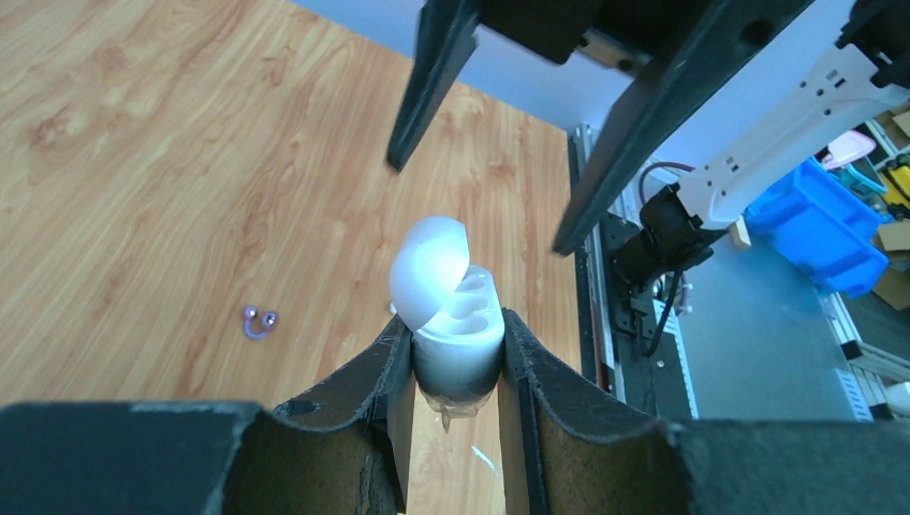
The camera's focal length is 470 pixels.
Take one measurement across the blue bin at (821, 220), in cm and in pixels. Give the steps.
Physical size: about 17.0 cm
Edges: (796, 265), (854, 194)
Size in the image = sqrt((854 - 796)^2 + (265 - 194)^2) = 92 px
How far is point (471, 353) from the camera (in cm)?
11.0
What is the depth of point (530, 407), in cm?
7.8
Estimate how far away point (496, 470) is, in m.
0.41
